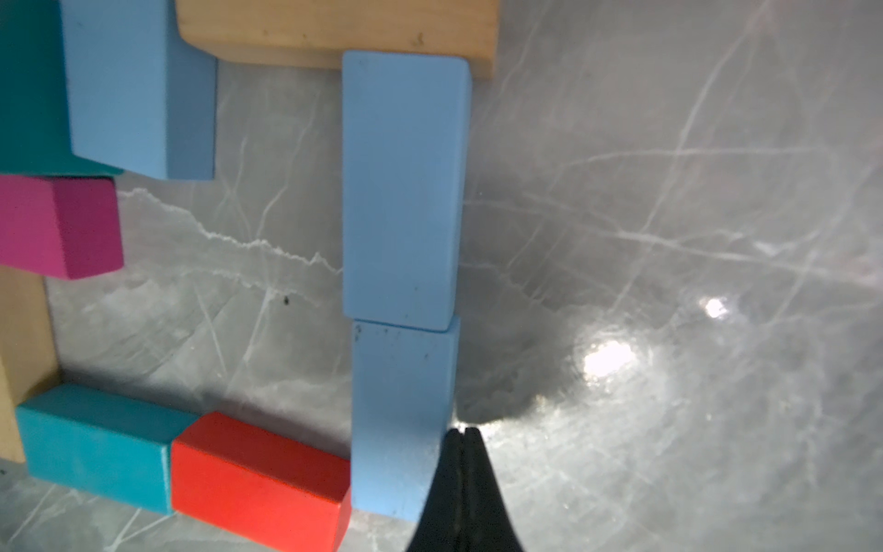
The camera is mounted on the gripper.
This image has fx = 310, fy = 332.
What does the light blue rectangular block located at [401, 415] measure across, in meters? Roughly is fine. About 0.03 m
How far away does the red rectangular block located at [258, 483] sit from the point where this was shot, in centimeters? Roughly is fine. About 10 cm
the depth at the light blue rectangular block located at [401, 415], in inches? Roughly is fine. About 4 in
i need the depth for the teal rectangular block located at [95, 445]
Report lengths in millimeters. About 106 mm
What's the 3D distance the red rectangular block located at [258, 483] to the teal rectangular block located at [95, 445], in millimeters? About 60 mm
